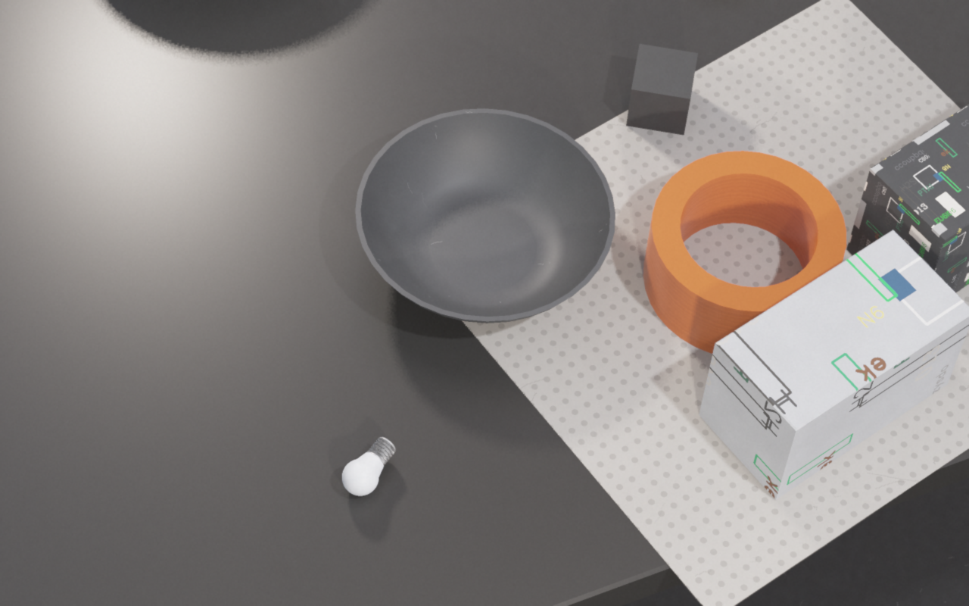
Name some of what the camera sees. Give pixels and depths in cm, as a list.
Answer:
- cube (662, 89): 141.4 cm

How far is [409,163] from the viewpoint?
139.1 cm

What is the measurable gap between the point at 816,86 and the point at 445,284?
0.267 m

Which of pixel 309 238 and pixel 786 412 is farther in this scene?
pixel 309 238

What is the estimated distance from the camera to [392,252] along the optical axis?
136.8 centimetres

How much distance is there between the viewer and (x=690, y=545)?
4.237 feet

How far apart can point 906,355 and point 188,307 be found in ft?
1.290

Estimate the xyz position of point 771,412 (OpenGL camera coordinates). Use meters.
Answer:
(0.147, -0.056, -1.260)

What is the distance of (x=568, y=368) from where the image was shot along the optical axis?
1.348m

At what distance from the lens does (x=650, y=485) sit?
1310 mm

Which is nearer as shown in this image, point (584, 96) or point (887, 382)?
point (887, 382)

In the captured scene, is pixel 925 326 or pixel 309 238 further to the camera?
pixel 309 238

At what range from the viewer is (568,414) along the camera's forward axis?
1.332m

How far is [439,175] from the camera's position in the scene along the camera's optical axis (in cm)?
140.1

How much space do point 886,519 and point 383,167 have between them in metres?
0.929

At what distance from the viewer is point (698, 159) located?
137.1cm

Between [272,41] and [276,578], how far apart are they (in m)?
0.357

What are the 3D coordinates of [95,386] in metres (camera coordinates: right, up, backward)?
(-0.211, -0.045, -1.330)
